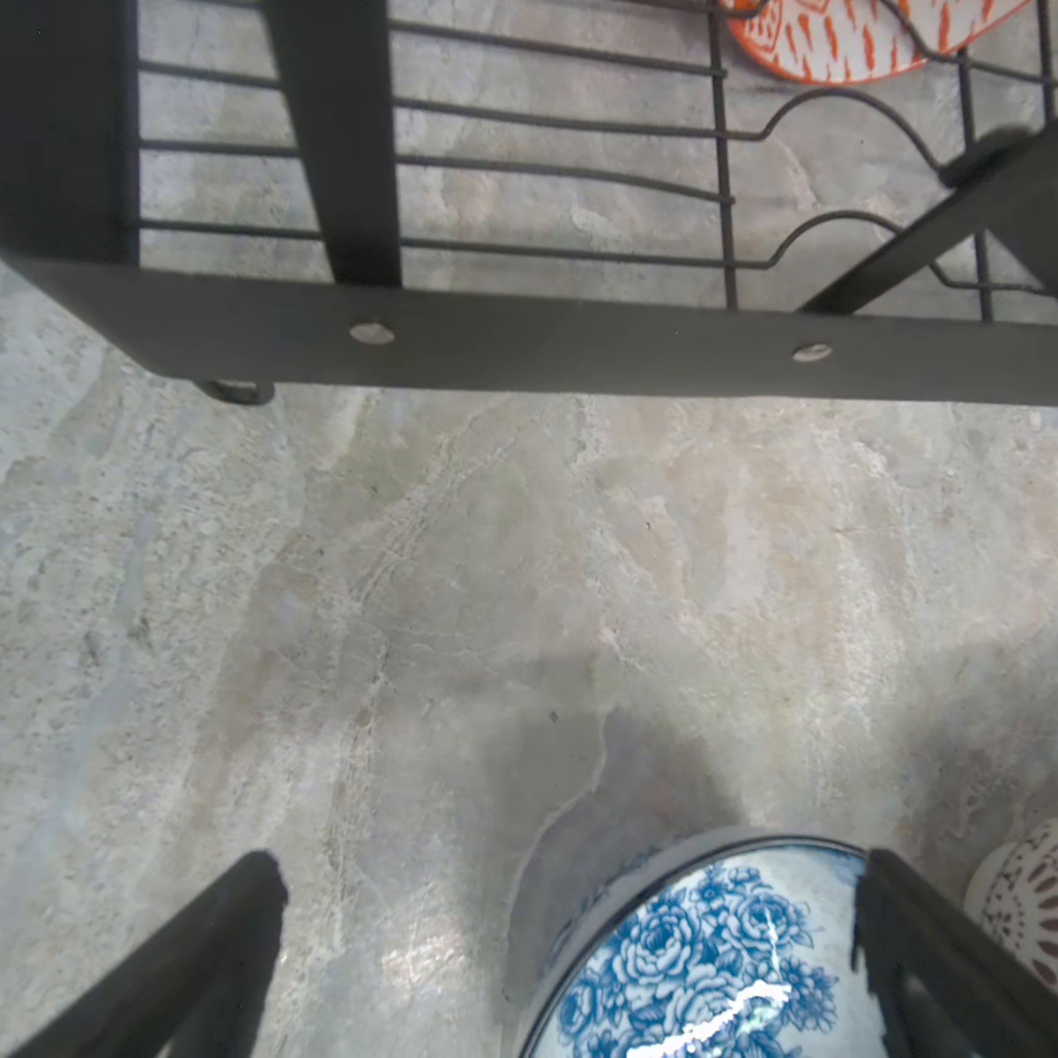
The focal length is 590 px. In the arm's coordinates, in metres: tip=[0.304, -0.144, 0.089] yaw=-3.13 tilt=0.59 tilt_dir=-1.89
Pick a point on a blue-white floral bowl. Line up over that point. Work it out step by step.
Blue-white floral bowl: at (698, 960)
Spot straight below the gripper: (506, 756)
Error right in the image ≈ 0.055 m
Error up in the image ≈ -0.057 m
Image right, in the arm's axes = (cos(yaw), sin(yaw)) = (cos(-3.13), sin(-3.13)) = (-1.000, -0.012)
Image up, in the arm's axes = (-sin(yaw), cos(yaw)) = (0.012, -1.000)
Move = error right × image right + error up × image up = 0.055 × (-1.000, -0.012) + (-0.057) × (0.012, -1.000) = (-0.056, 0.056) m
Target = tip + move = (0.304, -0.144) + (-0.056, 0.056) = (0.248, -0.088) m
Length of the move = √((-0.056)² + 0.056²) = 0.079 m
Lined up already (within 0.02 m)? 0.079 ≥ 0.02, so no
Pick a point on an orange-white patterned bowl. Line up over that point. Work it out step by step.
Orange-white patterned bowl: at (822, 41)
Spot straight below the gripper: (506, 756)
Error right in the image ≈ 0.098 m
Error up in the image ≈ 0.208 m
Image right, in the arm's axes = (cos(yaw), sin(yaw)) = (cos(-3.13), sin(-3.13)) = (-1.000, -0.012)
Image up, in the arm's axes = (-sin(yaw), cos(yaw)) = (0.012, -1.000)
Move = error right × image right + error up × image up = 0.098 × (-1.000, -0.012) + 0.208 × (0.012, -1.000) = (-0.096, -0.209) m
Target = tip + move = (0.304, -0.144) + (-0.096, -0.209) = (0.208, -0.353) m
Length of the move = √((-0.096)² + (-0.209)²) = 0.230 m
Lined up already (within 0.02 m)? 0.230 ≥ 0.02, so no
